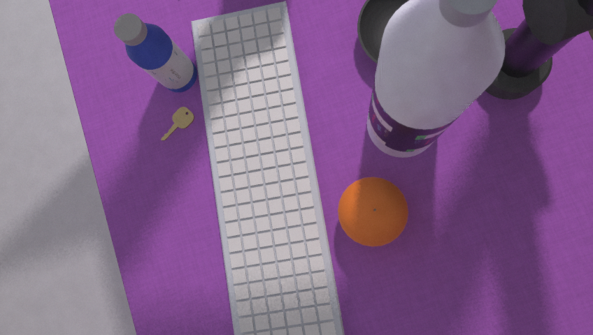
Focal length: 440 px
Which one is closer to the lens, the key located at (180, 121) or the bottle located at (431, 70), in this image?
The bottle is nearer.

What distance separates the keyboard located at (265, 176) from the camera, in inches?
About 21.4 inches from the camera.

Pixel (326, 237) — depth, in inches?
It's 20.8 inches away.

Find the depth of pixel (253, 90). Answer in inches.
Close to 22.1 inches.

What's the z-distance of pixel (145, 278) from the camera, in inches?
Roughly 22.0 inches.

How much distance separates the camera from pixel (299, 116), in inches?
Somewhere near 21.7 inches.

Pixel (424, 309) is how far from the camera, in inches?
Roughly 20.3 inches from the viewpoint.

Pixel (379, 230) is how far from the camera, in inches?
It's 18.5 inches away.

